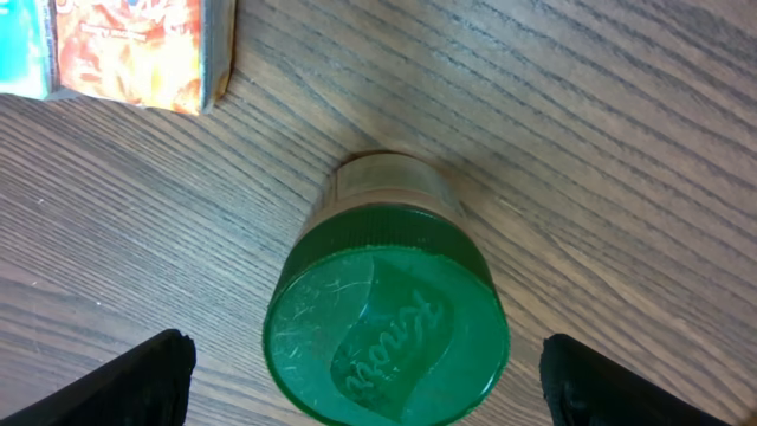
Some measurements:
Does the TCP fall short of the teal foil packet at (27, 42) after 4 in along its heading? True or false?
False.
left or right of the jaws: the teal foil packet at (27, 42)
Left.
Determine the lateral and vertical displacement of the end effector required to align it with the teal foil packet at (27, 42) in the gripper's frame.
Left: 4.5 in, up: 2.7 in.
